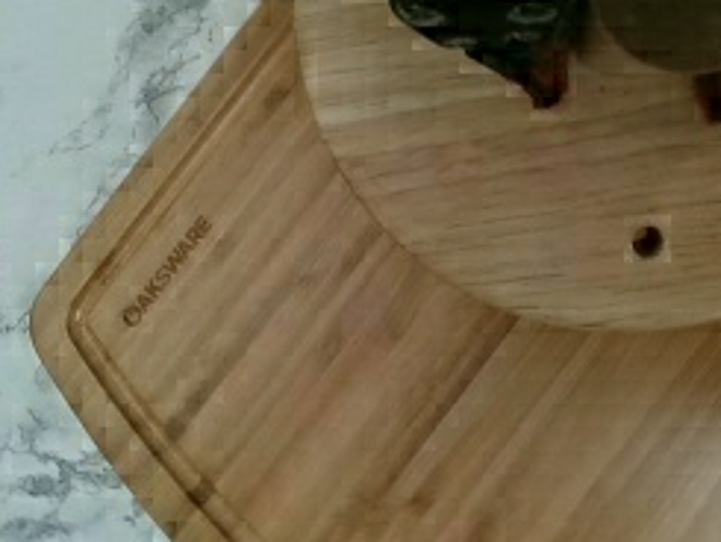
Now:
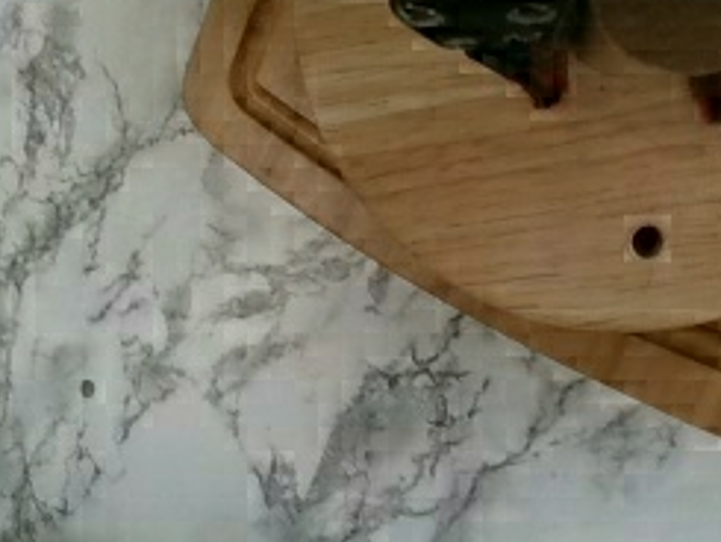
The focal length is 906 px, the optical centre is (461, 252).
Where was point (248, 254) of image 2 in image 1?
[51, 444]
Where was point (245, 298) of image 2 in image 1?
[38, 480]
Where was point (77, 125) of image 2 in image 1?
out of view
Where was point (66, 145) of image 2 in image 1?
out of view
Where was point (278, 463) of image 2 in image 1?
out of view
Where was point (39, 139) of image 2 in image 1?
out of view
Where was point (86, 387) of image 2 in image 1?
out of view
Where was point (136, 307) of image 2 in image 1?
out of view
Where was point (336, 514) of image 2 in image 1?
out of view
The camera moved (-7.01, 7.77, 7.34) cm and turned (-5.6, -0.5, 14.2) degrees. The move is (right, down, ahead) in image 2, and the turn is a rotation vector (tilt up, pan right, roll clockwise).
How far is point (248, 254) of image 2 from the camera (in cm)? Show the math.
In image 1: (51, 444)
Lens distortion: small
With the camera's turn undone = (51, 444) rotated by (5.6, 0.5, -14.2) degrees = (116, 444)
Parallax in y = 444 − 254 = 190 px
Pixels from centre = 444 − 252 = 192 px
Depth = (focal length × move down − pixels from centre × move ahead) ÷ parallax = (906 × 7.77 − 192 × 7.34) ÷ 190 = (7039.62 − 1409.28) ÷ 190 = 5630.34 ÷ 190 = 29.6 cm
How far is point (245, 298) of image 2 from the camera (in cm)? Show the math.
In image 1: (38, 480)
Lens distortion: small
With the camera's turn undone = (38, 480) rotated by (5.6, 0.5, -14.2) degrees = (114, 480)
Parallax in y = 480 − 298 = 182 px
Pixels from centre = 480 − 252 = 228 px
Depth = (focal length × move down − pixels from centre × move ahead) ÷ parallax = (906 × 7.77 − 228 × 7.34) ÷ 182 = (7039.62 − 1673.52) ÷ 182 = 5366.1 ÷ 182 = 29.5 cm
